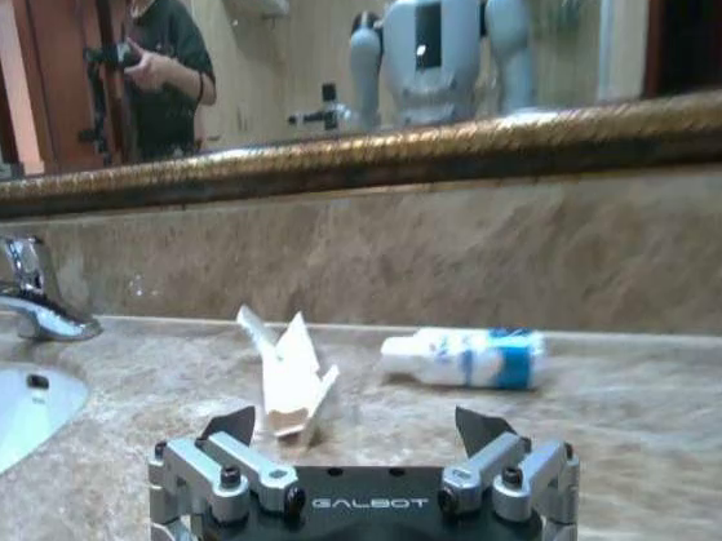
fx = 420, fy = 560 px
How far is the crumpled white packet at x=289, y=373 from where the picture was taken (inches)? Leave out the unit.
14.5
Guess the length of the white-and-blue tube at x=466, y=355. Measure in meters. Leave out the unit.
0.140
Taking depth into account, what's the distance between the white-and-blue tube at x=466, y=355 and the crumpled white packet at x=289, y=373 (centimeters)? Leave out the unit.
15.6
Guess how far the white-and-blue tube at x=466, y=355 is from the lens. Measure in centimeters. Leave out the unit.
37.1
